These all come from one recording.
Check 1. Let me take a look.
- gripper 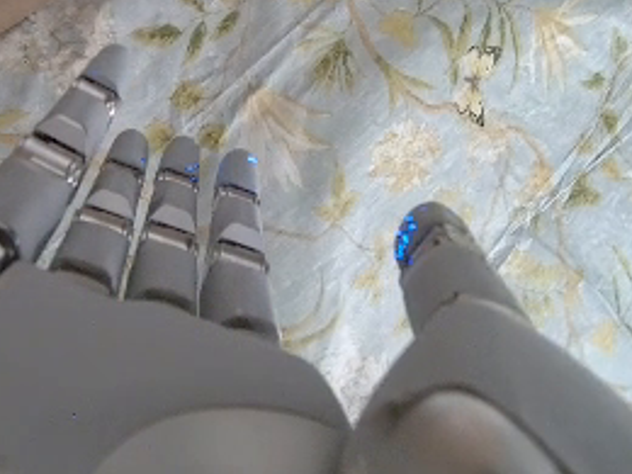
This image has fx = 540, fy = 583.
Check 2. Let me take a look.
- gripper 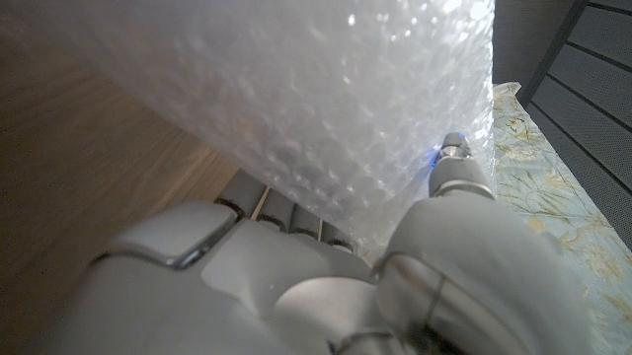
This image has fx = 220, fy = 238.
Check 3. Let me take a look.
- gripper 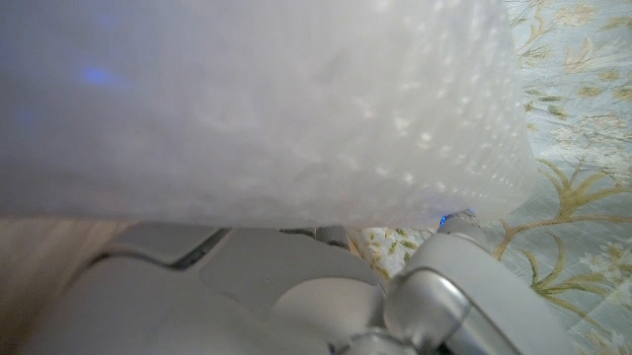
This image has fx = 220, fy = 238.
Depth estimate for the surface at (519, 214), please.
~420 mm
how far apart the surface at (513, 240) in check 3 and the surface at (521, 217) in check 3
~44 mm
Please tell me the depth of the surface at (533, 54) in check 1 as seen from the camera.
~680 mm
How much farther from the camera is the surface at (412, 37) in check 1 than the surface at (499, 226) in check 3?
171 mm
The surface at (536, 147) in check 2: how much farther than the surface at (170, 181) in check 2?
~508 mm
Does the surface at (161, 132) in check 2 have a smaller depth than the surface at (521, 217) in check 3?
yep
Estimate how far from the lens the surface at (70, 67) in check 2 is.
~149 mm
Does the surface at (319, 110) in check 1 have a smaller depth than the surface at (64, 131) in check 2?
nope
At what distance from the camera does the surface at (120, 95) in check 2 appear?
~184 mm
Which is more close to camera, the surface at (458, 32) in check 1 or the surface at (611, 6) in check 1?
the surface at (458, 32) in check 1
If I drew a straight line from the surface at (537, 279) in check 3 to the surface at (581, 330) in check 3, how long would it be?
~73 mm
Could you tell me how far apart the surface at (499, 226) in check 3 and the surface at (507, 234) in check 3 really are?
~17 mm
